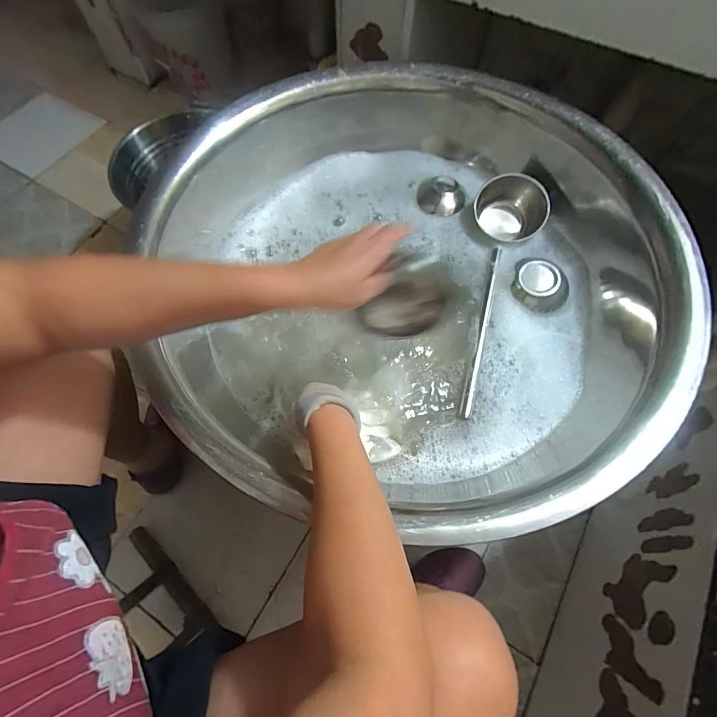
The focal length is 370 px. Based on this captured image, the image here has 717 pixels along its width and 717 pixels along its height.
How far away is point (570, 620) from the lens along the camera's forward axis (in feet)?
2.10

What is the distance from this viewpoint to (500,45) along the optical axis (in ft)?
2.39

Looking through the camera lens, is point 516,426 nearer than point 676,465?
Yes

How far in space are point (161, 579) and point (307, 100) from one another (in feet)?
2.88

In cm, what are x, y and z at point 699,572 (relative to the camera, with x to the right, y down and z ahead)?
(41.4, 25.9, 47.1)

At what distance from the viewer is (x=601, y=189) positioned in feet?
2.21

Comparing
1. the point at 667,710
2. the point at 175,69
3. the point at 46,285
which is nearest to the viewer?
the point at 46,285

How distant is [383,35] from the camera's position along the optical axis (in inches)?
28.05

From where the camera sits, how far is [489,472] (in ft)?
1.64

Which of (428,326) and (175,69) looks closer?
(428,326)

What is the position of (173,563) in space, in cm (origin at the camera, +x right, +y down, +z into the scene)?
(-33.3, 36.6, 66.2)

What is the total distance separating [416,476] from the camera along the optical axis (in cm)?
51.1

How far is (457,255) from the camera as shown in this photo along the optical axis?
0.66m

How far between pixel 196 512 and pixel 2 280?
604 millimetres

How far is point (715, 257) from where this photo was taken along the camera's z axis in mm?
1067

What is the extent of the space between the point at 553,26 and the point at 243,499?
39.13 inches

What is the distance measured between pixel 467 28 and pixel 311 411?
2.433 feet

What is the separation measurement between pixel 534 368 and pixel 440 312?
0.742 feet

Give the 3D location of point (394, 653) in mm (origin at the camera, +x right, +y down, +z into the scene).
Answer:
(19, 160, 206)

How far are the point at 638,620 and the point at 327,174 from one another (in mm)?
843

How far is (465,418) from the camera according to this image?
54.0 centimetres

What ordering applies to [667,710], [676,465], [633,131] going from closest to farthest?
[667,710]
[676,465]
[633,131]

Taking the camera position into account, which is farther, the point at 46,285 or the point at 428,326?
the point at 428,326
